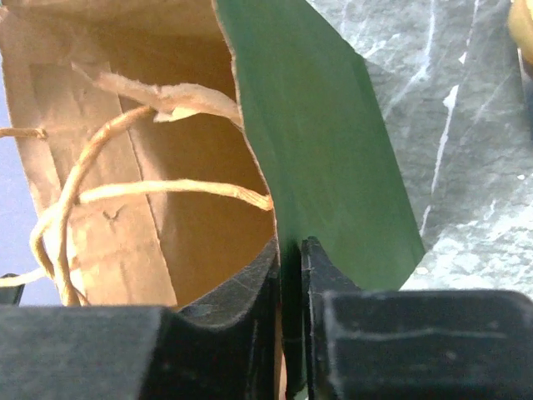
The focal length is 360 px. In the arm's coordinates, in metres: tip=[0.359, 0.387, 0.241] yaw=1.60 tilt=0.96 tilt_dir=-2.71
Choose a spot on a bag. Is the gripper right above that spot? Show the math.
Bag: pixel (104, 56)
Going straight down, the gripper lands at: (364, 227)
Offset right in the picture ≈ -0.117 m
Offset up in the picture ≈ 0.096 m
Picture right, in the arm's axes = (cos(yaw), sin(yaw)) = (cos(1.60), sin(1.60)) = (-0.029, 1.000)
Picture up, in the arm's axes = (-sin(yaw), cos(yaw)) = (-1.000, -0.029)
Move = offset right × picture right + offset up × picture up = -0.117 × (-0.029, 1.000) + 0.096 × (-1.000, -0.029) = (-0.093, -0.120) m
Goal = tip + move = (0.359, 0.387) + (-0.093, -0.120) = (0.266, 0.267) m
Length of the move = √((-0.093)² + (-0.120)²) = 0.152 m
Lined up (within 0.02 m)? 0.152 ≥ 0.02, so no
